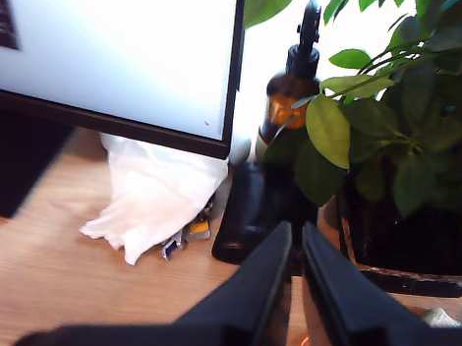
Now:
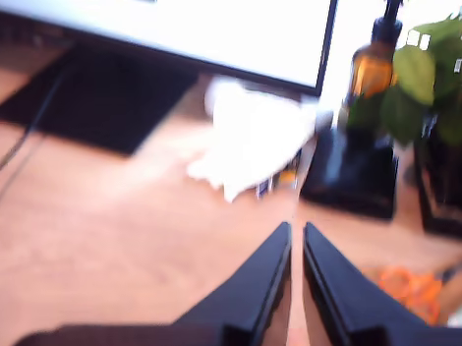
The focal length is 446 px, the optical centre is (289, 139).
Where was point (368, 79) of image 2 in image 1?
[285, 111]
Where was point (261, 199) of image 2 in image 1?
[169, 256]
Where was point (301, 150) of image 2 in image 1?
[214, 194]
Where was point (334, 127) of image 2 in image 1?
[251, 161]
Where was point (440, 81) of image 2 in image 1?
[356, 145]
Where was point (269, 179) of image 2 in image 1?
[178, 232]
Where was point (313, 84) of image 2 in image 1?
[218, 136]
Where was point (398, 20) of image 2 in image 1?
[315, 49]
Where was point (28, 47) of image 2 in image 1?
out of view
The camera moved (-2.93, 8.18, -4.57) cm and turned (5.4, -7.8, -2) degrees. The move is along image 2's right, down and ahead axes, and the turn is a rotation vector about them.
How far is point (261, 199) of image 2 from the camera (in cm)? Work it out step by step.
In image 1: (169, 256)
Lens distortion: small
Corrected for the turn = (169, 256) rotated by (-5.4, 7.8, 2) degrees = (225, 295)
Disparity in y = 295 - 199 = 96 px
Pixels from centre = 295 - 139 = 156 px
Depth = (focal length × move down - pixels from centre × move ahead) / disparity = (446 × 8.18 - 156 × (-4.57)) / 96 = (3648.28 - (-712.92)) / 96 = 4361.2 / 96 = 45.4 cm
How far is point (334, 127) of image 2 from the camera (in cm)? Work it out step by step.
In image 1: (251, 161)
Lens distortion: small
Corrected for the turn = (251, 161) rotated by (-5.4, 7.8, 2) degrees = (310, 203)
Disparity in y = 203 - 127 = 76 px
Pixels from centre = 203 - 139 = 64 px
Depth = (focal length × move down - pixels from centre × move ahead) / disparity = (446 × 8.18 - 64 × (-4.57)) / 76 = (3648.28 - (-292.48)) / 76 = 3940.76 / 76 = 51.9 cm
